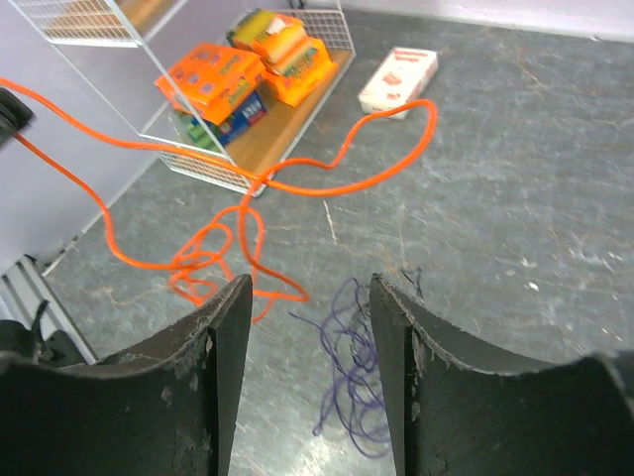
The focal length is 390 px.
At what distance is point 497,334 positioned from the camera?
35.2cm

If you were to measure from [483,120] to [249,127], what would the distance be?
0.340 m

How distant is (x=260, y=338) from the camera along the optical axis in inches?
16.93

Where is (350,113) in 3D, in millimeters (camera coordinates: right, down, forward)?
(51, -183, 568)

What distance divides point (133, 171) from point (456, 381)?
2.396ft

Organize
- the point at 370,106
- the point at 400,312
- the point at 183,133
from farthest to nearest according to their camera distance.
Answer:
the point at 183,133 → the point at 370,106 → the point at 400,312

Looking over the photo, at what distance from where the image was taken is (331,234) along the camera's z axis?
1.542 ft

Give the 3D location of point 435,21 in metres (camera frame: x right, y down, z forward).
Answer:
(0.192, -0.348, 0.615)

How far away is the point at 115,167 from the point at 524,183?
0.661 m

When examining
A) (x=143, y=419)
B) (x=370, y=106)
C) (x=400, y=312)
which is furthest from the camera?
(x=370, y=106)

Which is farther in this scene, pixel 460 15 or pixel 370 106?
pixel 460 15

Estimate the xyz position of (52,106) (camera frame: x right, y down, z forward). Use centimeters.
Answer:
(-39.3, -19.8, 57.4)

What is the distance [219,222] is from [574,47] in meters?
0.522

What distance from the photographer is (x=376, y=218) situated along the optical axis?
460 millimetres

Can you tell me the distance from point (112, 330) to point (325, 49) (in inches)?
20.08

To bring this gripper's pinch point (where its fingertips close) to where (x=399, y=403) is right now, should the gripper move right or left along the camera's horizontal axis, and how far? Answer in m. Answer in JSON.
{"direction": "right", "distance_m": 0.024}

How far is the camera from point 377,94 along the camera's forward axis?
527 mm

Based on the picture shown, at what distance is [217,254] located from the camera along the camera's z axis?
20.23 inches

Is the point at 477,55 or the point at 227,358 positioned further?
the point at 477,55

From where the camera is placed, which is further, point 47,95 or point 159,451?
point 47,95

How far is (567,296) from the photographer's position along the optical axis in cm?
34.9

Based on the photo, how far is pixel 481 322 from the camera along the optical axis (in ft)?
1.187

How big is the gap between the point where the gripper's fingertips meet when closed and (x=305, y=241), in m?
0.328

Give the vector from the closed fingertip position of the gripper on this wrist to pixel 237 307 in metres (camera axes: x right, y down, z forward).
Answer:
(-0.022, 0.003, -0.029)

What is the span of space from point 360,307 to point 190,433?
1.131 feet

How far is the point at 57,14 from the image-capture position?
44.6 centimetres

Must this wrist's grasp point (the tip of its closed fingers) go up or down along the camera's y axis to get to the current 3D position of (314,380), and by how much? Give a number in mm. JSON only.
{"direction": "down", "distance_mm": 123}
